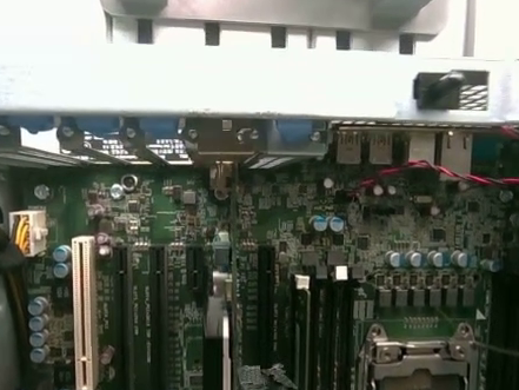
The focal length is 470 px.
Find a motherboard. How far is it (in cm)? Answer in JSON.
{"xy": [331, 275], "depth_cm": 26.3}
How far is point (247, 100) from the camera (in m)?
0.11
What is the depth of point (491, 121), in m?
0.12
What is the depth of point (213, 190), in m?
0.27
